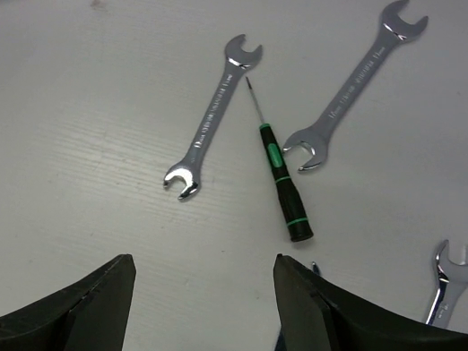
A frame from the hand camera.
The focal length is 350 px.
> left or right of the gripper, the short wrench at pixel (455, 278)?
Should be right.
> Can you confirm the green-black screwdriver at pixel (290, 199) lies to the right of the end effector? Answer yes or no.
yes
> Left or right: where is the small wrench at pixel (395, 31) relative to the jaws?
It's right for the small wrench at pixel (395, 31).
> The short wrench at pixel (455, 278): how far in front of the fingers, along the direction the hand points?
It's 0.049 meters.
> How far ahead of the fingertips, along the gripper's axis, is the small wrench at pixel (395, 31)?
Something like 0.232 meters.
